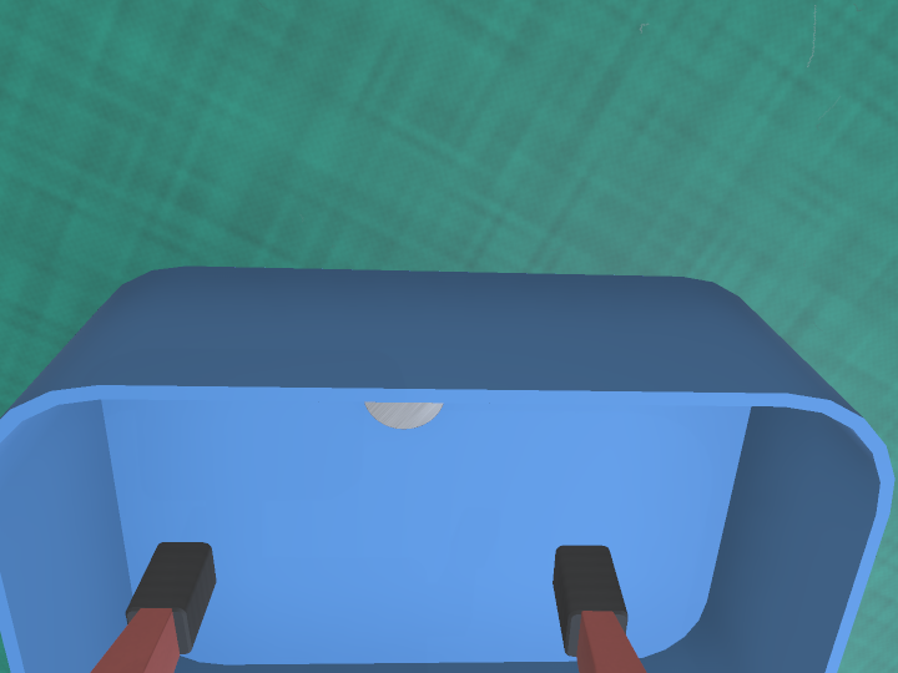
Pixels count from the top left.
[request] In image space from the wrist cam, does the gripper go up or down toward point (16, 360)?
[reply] up
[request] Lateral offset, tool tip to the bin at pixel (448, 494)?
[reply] right 0.5 in
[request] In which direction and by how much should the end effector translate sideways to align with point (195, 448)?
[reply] left 2.3 in
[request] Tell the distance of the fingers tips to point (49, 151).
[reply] approx. 5.1 in
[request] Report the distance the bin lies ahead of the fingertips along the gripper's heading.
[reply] approx. 2.8 in
